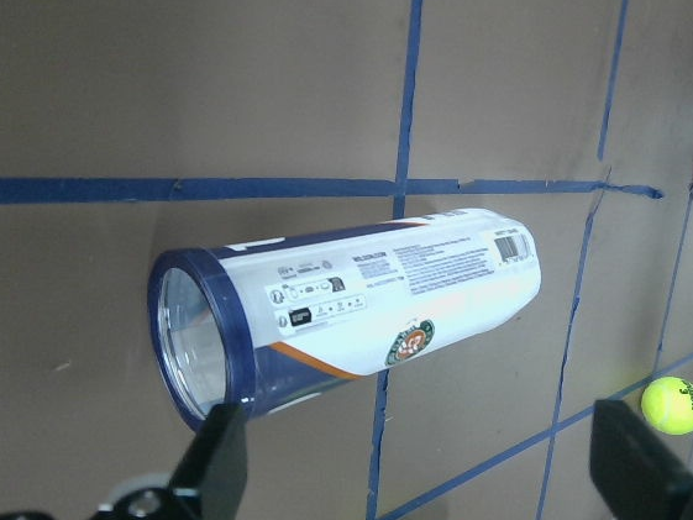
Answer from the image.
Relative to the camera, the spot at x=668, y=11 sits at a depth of 54.0 cm.
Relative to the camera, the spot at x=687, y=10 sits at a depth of 56.5 cm.
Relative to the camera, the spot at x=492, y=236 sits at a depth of 31.7 cm.
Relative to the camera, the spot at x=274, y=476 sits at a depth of 33.1 cm.
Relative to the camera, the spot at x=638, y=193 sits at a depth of 56.7 cm.
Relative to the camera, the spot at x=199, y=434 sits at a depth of 12.5 cm.
